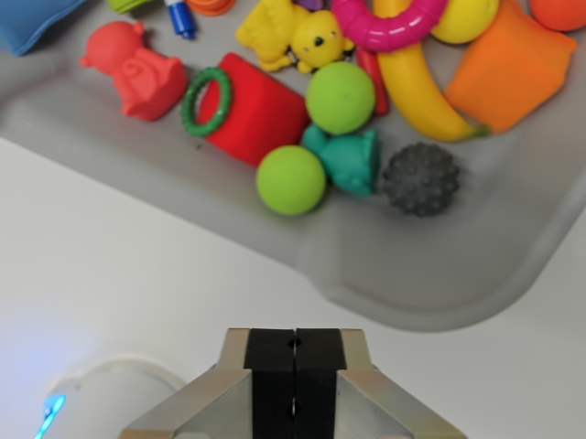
Q: Can you measure the spot at column 395, row 273 to the spot at column 357, row 224 (cm)? A rough figure will do. Number only.
A: 5
Q: I need to know which is nearer the camera, the spot at column 27, row 24 or the spot at column 72, row 219.
A: spot at column 27, row 24
Q: Along the viewing direction, how far away is the spot at column 317, row 157 (cm)? A rough figure will do. Number only.
A: 42
Q: I'm wondering how far the spot at column 27, row 24 is from the spot at column 493, row 96. I need it in cm. A rough figure will do. Number only.
A: 38
